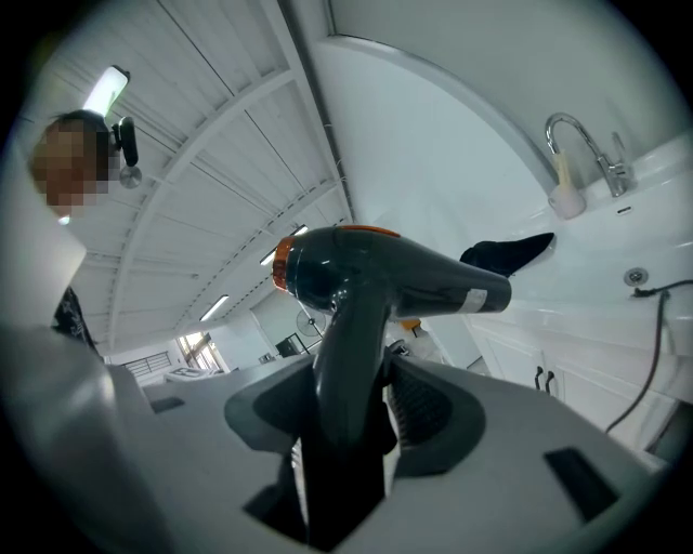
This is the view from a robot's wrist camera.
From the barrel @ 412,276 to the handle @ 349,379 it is 8.2 centimeters.
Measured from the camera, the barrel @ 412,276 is 11.8 centimeters away.
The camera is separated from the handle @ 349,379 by 8.7 centimeters.
